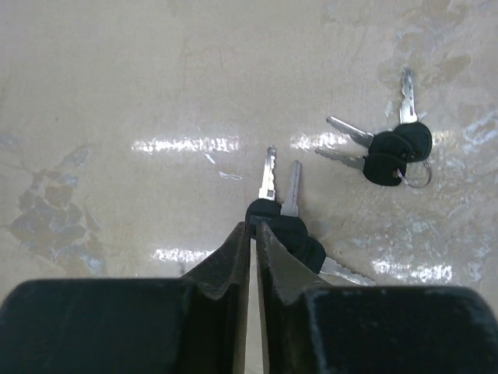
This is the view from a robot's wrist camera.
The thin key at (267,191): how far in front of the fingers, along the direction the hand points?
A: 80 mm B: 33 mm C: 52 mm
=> C
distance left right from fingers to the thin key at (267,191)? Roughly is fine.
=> 9 mm to the right
